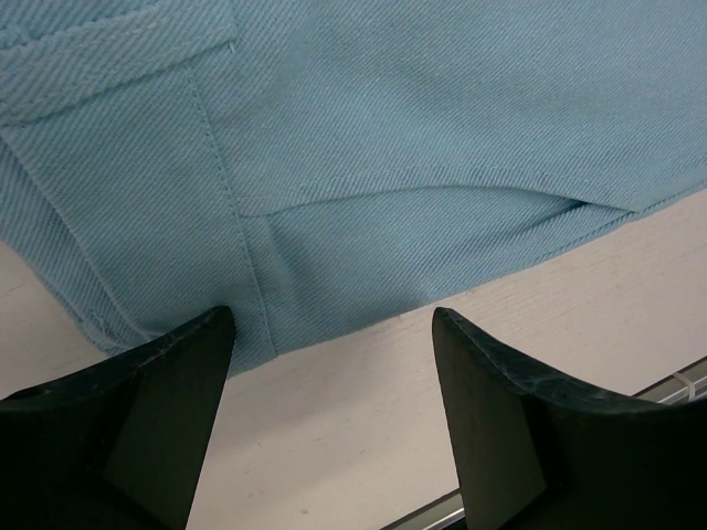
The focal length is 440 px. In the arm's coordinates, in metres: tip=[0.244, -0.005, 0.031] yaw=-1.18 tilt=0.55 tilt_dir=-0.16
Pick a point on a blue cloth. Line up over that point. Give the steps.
Blue cloth: pixel (317, 166)
Where the gripper would land: (324, 309)
Gap right in the picture ≈ -0.001 m
Gap up in the picture ≈ 0.050 m
Picture right, in the arm's axes = (cos(yaw), sin(yaw)) = (cos(-1.18), sin(-1.18)) = (0.381, -0.925)
Picture up, in the arm's axes = (-sin(yaw), cos(yaw)) = (0.925, 0.381)
Move = gap right × picture right + gap up × picture up = -0.001 × (0.381, -0.925) + 0.050 × (0.925, 0.381) = (0.046, 0.020) m
Goal = tip + move = (0.244, -0.005) + (0.046, 0.020) = (0.290, 0.015) m
Distance to move = √(0.046² + 0.020²) = 0.050 m
Lined up before the move (within 0.02 m)? 0.050 ≥ 0.02, so no
